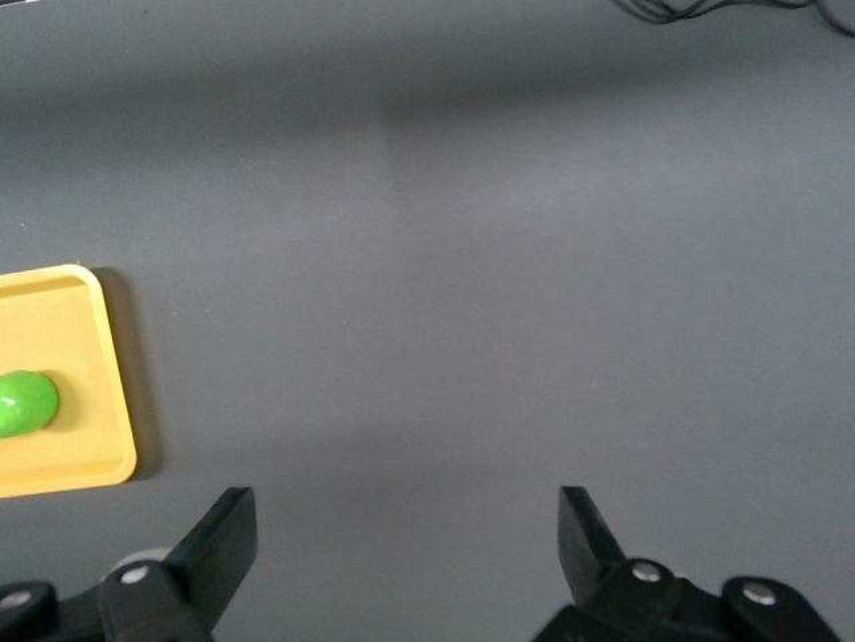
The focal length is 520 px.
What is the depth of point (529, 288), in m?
0.57
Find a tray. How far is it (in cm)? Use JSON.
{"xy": [55, 327], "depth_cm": 63.1}
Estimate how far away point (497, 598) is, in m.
0.62
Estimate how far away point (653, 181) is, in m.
0.55
